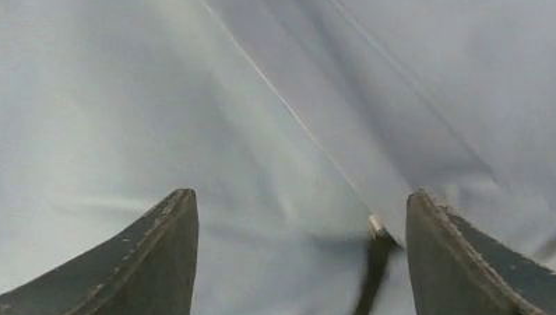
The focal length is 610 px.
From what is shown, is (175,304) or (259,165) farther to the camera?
(259,165)

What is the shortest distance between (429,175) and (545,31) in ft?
0.260

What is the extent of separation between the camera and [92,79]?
238 millimetres

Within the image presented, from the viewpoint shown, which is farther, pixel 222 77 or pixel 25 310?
pixel 222 77

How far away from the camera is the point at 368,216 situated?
0.818 ft

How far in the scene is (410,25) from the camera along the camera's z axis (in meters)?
0.255

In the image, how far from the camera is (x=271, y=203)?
244mm

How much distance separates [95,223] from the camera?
242 mm

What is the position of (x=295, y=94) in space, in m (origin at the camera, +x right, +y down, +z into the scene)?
(0.008, -0.027, 0.257)

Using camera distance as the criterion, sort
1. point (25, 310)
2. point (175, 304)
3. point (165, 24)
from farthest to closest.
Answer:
1. point (165, 24)
2. point (175, 304)
3. point (25, 310)

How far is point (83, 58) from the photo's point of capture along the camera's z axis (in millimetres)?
239

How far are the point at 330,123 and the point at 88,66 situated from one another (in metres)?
0.100

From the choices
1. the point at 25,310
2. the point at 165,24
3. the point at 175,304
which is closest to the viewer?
the point at 25,310

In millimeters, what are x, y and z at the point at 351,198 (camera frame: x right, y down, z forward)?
(31, 17, 252)

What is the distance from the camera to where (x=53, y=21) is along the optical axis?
0.240 meters

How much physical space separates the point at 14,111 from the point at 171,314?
0.158 m

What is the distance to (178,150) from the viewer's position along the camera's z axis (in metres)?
0.238

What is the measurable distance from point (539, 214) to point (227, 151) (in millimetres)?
131

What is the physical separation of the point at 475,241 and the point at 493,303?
0.088 feet

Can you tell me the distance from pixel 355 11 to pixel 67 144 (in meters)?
0.130

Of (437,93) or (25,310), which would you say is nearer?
(25,310)

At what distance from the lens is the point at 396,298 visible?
0.802 feet

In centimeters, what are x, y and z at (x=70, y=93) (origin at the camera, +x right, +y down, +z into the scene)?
(-8.1, -2.5, 24.0)
